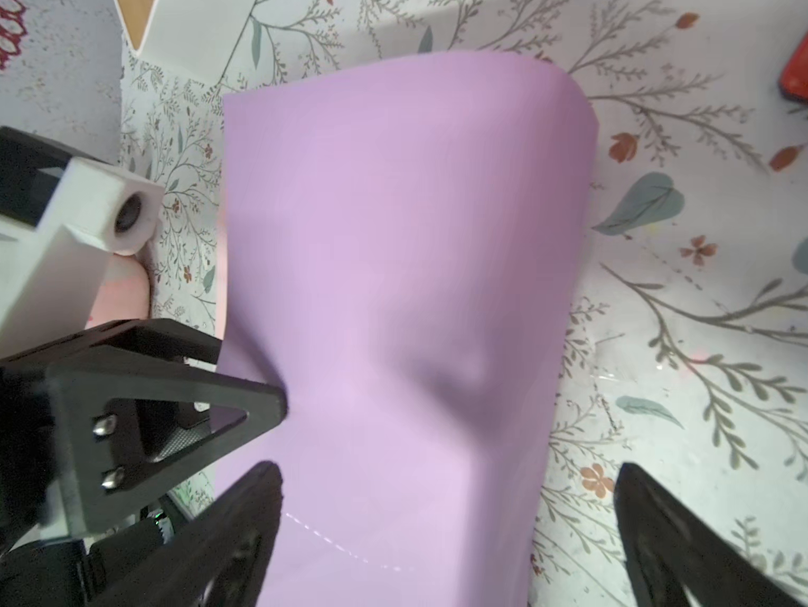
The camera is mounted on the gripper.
(1) Where does the lilac paper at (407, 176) sit laterally compared with the fingertips?
Solution: Left by 15 millimeters
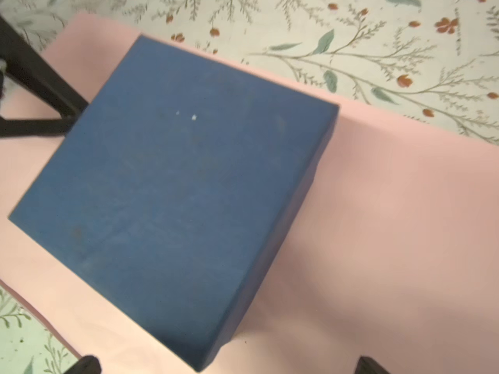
(2) Where does the floral table covering sit laterally compared with the fingertips?
A) right by 193 millimeters
B) left by 193 millimeters
Solution: A)
